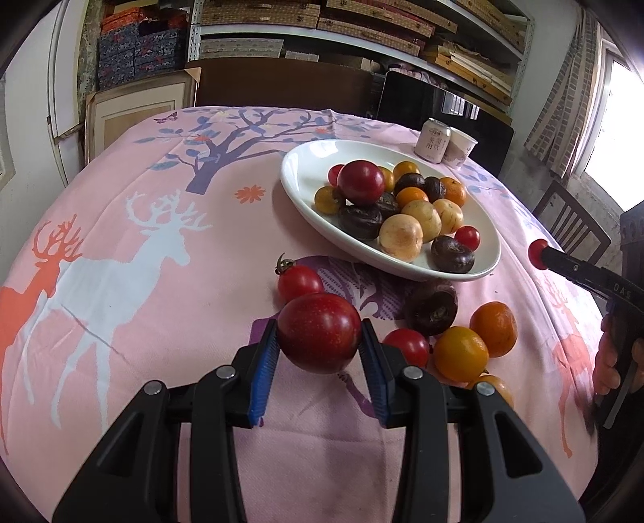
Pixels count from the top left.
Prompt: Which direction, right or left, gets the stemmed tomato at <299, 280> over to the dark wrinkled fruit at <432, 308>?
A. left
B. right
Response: B.

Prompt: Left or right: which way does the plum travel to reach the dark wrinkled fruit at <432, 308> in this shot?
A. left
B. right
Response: B.

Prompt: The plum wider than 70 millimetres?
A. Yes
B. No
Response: B.

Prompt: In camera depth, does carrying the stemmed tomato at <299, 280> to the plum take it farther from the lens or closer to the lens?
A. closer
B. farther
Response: A.

